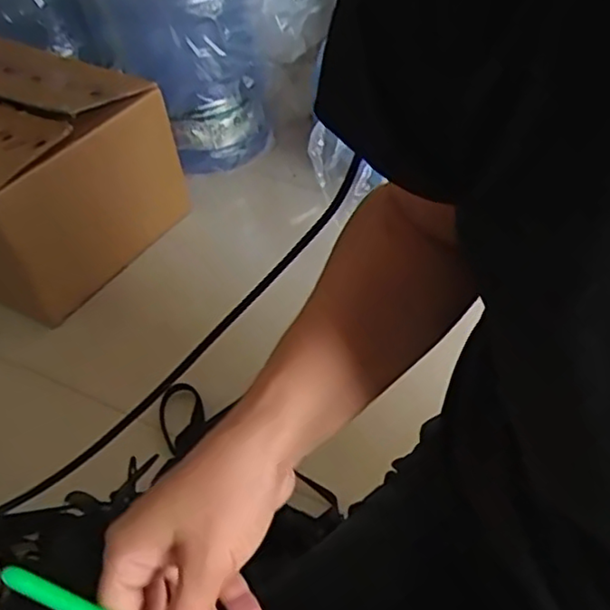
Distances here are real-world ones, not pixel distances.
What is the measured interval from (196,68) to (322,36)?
1.668ft

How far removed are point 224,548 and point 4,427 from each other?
3.245ft

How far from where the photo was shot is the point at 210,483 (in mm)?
309

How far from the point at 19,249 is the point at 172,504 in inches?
36.26

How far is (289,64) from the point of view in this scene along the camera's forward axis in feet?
5.365

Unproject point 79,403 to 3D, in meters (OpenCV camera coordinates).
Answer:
(-0.393, 0.175, 1.200)

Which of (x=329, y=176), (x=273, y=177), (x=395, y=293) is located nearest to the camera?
(x=395, y=293)

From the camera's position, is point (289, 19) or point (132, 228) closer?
point (132, 228)

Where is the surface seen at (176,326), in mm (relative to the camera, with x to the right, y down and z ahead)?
(-240, 42, 1283)

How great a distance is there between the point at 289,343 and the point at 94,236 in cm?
98.5

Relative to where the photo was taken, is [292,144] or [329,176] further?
[292,144]

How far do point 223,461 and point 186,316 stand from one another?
38.95 inches

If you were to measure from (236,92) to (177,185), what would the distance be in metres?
0.224

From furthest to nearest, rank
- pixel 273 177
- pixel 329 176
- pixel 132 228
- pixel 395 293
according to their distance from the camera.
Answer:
1. pixel 273 177
2. pixel 132 228
3. pixel 329 176
4. pixel 395 293

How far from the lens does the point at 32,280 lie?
47.08 inches

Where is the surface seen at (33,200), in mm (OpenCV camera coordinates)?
(-409, -158, 1067)

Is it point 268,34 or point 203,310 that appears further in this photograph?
point 268,34

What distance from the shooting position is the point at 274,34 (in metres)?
1.545

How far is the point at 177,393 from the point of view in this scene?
101.4 cm

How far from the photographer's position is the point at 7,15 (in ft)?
4.283

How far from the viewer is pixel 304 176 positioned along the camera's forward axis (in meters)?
1.538

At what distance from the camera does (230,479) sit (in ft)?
1.014

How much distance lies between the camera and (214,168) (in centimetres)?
144.5
